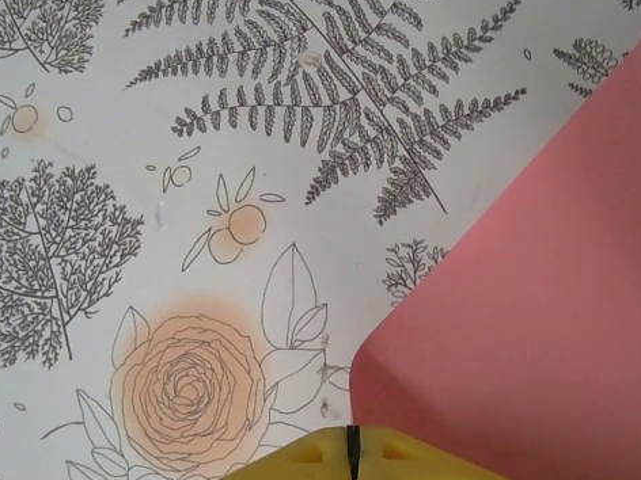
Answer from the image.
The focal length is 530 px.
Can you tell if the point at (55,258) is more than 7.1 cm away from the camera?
Yes
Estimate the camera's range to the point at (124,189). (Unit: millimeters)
~150 mm
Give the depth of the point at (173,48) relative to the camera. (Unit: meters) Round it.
~0.16 m
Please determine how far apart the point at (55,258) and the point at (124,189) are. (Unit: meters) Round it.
~0.03 m
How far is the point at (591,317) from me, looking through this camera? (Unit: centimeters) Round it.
~11 cm
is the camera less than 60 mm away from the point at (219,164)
No
